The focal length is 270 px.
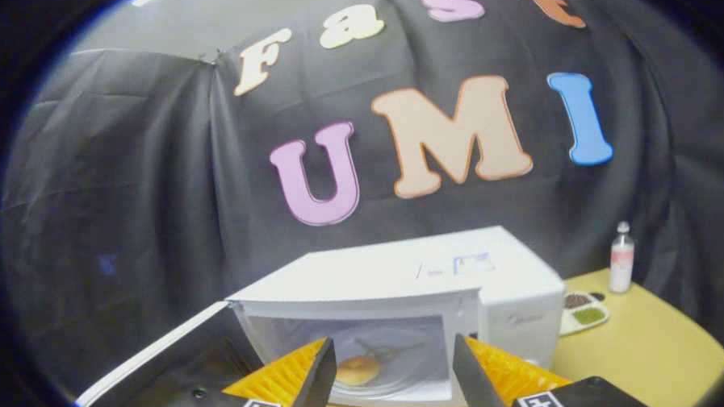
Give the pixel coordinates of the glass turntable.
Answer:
(395, 367)

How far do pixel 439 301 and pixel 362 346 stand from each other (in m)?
0.296

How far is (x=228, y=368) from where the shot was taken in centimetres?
23.4

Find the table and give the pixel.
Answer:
[638, 355]

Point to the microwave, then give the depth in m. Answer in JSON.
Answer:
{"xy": [403, 291], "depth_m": 0.250}

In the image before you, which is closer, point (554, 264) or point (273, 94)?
point (554, 264)

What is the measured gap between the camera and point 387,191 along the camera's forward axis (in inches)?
26.19

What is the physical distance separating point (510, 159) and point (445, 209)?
0.732 feet

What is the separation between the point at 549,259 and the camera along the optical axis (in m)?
0.545

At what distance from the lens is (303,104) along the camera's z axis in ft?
2.355

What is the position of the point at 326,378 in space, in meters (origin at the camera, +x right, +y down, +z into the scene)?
(-0.021, 0.100, 0.102)

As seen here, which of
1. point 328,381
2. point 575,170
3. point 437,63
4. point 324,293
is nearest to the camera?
point 328,381

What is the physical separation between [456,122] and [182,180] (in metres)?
0.960

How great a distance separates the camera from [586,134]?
48.1cm

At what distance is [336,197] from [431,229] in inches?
10.58

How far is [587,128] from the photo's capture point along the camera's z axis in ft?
1.563

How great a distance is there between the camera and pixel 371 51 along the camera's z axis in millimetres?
658

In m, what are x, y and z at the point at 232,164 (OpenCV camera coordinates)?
(-0.431, -0.156, 0.779)

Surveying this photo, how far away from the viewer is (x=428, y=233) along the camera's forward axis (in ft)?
2.102

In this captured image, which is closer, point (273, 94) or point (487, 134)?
point (487, 134)
